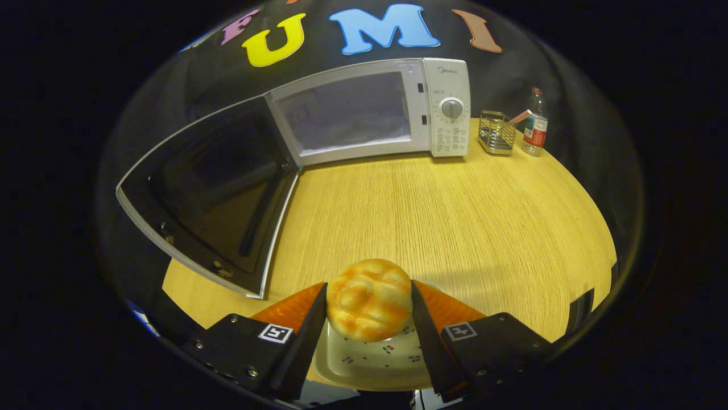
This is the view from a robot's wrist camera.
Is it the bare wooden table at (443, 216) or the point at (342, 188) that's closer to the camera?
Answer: bare wooden table at (443, 216)
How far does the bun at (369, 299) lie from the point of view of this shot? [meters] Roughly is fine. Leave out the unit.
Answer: 0.11
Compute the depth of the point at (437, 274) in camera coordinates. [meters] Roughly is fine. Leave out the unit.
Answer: 0.20
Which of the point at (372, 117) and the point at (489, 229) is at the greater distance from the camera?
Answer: point at (372, 117)
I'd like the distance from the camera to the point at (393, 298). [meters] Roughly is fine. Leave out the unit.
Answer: 0.11
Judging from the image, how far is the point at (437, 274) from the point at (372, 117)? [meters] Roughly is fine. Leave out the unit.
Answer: 0.34
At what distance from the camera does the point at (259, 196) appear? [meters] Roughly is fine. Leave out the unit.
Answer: 0.26
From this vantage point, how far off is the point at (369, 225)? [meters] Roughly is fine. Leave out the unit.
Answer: 0.28
